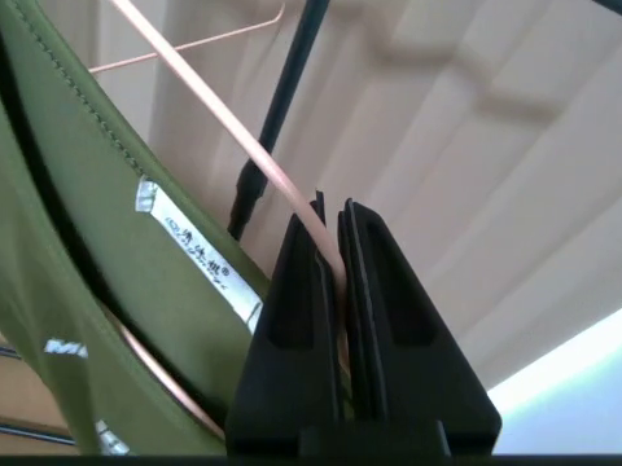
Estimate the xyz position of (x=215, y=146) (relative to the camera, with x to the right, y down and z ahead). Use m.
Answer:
(-0.152, -0.138, 0.668)

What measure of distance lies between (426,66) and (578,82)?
0.666ft

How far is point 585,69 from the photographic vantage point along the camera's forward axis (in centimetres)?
55.7

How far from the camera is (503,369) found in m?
0.99

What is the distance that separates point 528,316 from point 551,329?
0.230 feet

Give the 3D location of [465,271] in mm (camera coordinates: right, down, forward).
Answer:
(293, 72, 796)

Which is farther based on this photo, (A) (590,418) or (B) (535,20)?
(A) (590,418)

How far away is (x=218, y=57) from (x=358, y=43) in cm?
19.3

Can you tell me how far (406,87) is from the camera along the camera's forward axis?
2.001ft

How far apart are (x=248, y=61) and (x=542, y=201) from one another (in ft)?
1.68

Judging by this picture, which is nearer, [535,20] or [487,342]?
[535,20]

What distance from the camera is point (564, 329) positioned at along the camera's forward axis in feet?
2.87

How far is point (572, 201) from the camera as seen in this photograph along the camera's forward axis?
67.4 centimetres

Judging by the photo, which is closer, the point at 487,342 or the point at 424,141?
the point at 424,141

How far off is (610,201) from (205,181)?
659 millimetres

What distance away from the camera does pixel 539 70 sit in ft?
1.88

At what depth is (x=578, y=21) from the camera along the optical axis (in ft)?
1.75

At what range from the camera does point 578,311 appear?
834 mm

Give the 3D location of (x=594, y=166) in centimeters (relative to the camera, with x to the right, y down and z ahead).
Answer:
(43.1, -10.2, 63.8)

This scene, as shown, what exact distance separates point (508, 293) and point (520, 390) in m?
0.30

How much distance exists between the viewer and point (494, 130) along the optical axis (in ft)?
2.06
